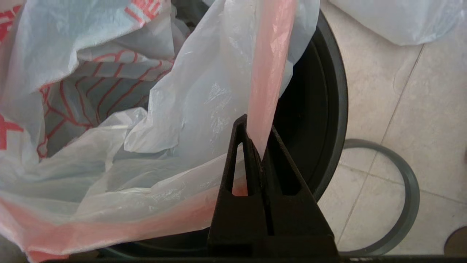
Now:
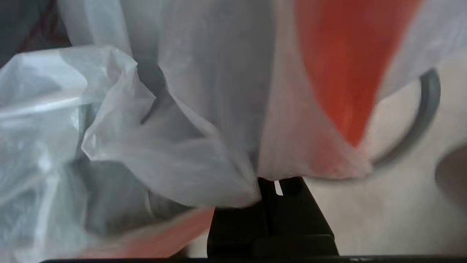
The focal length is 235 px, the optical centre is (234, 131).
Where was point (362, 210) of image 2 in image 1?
out of view
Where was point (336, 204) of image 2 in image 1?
out of view
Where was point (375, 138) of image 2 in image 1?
[375, 224]
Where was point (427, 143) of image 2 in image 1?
[428, 232]
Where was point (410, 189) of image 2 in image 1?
out of view
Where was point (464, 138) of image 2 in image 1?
[463, 229]
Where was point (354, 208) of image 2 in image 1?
out of view
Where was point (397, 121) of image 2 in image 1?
[391, 209]
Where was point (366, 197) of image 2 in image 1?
out of view
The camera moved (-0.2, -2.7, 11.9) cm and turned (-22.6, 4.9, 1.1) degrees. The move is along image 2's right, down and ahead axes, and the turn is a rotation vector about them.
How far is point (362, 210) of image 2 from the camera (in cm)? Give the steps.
In image 1: out of view, so can't triangulate
Depth by eye ≈ 52.6 cm
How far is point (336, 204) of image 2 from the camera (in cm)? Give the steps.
In image 1: out of view, so can't triangulate
Depth by eye ≈ 50.6 cm
